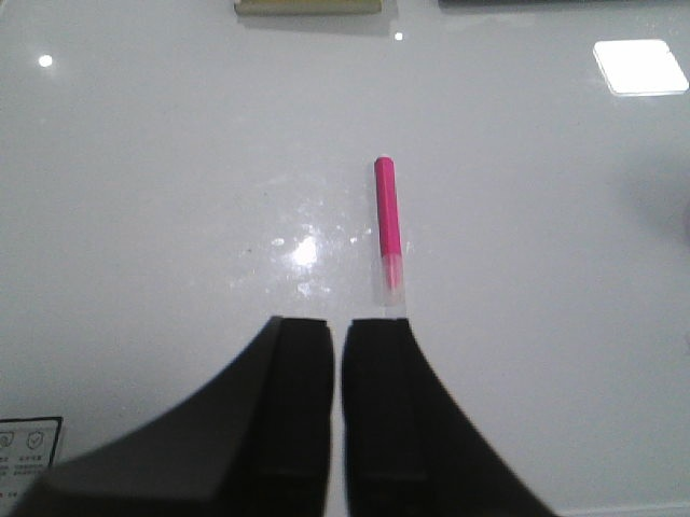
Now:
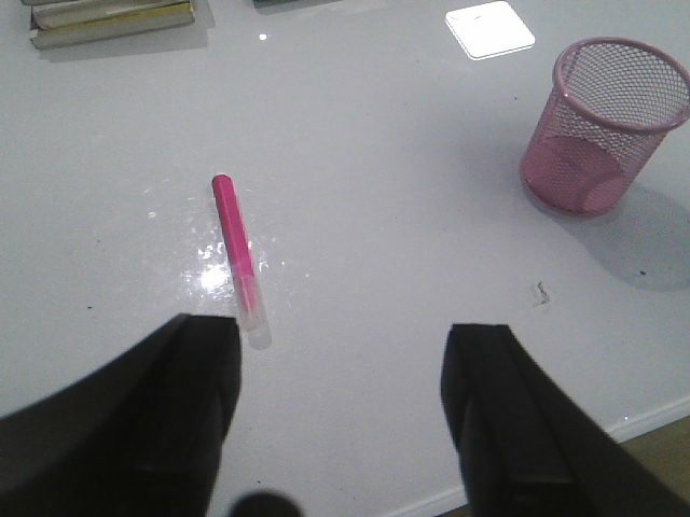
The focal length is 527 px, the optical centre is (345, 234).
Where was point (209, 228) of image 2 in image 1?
[365, 203]
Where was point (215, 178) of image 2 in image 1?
[379, 159]
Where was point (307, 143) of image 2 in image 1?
[470, 143]
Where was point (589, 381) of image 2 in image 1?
out of view
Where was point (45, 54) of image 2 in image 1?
[244, 20]
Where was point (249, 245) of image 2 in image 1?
[400, 226]
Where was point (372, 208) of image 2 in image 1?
[526, 218]
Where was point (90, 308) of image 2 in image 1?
[249, 252]
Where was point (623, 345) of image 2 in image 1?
out of view
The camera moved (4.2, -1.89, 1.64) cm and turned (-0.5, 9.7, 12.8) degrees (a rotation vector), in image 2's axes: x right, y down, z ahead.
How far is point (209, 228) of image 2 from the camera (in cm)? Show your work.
Match in image 1: (365, 203)
Lens distortion: small
Without the rotation = (365, 203) rotated by (0.5, -9.7, -12.8) degrees = (268, 204)
Shift in x = 268 − 209 = 59 px
Pixels from centre = 268 − 345 = -77 px
Depth = (focal length × move right − pixels from centre × move ahead) ÷ shift = (527 × 4.2 − (-77) × 1.64) ÷ 59 = (2213.4 − (-126.28)) ÷ 59 = 2339.68 ÷ 59 = 39.7 cm
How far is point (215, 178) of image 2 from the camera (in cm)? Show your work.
Match in image 1: (379, 159)
Lens distortion: small
Without the rotation = (379, 159) rotated by (0.5, -9.7, -12.8) degrees = (272, 158)
Shift in x = 272 − 215 = 57 px
Pixels from centre = 272 − 345 = -73 px
Depth = (focal length × move right − pixels from centre × move ahead) ÷ shift = (527 × 4.2 − (-73) × 1.64) ÷ 57 = (2213.4 − (-119.72)) ÷ 57 = 2333.12 ÷ 57 = 40.9 cm
